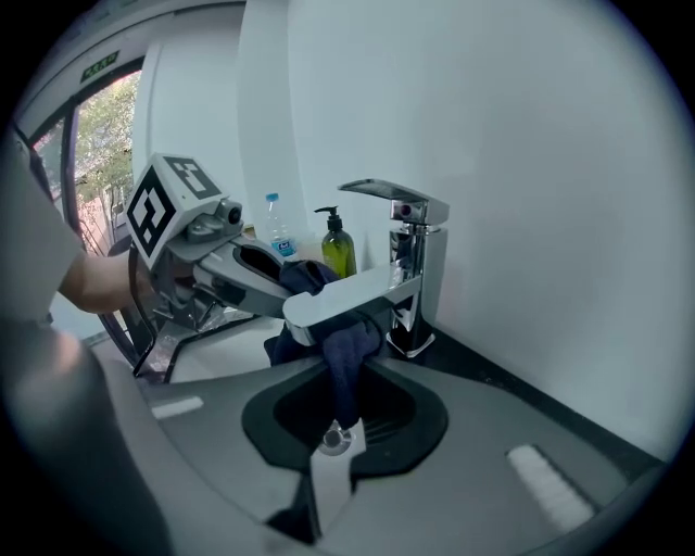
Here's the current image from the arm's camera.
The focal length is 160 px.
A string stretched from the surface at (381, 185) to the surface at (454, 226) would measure 5 inches.
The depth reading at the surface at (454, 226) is 7 inches.
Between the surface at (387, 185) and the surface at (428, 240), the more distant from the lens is the surface at (428, 240).
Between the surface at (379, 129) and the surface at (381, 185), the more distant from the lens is the surface at (379, 129).
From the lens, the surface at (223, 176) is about 24 inches away.
